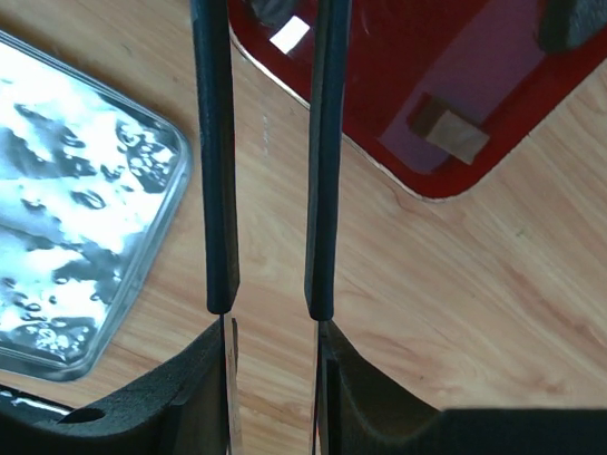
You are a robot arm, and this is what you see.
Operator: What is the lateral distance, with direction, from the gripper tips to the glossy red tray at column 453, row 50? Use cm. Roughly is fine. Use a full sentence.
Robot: Lining my fingers up with the glossy red tray at column 453, row 50 takes a sideways move of 8 centimetres right.
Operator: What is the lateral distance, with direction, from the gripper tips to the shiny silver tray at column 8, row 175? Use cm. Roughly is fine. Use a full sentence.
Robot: Lining my fingers up with the shiny silver tray at column 8, row 175 takes a sideways move of 14 centimetres left.
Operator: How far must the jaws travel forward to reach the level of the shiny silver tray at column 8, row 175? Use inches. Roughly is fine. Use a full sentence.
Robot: The shiny silver tray at column 8, row 175 lies ahead of the gripper tips, along the gripper axis, by 4 inches.
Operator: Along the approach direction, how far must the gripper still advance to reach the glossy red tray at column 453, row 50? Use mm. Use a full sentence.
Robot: Along where the gripper points, the separation between its tips and the glossy red tray at column 453, row 50 is 154 millimetres.
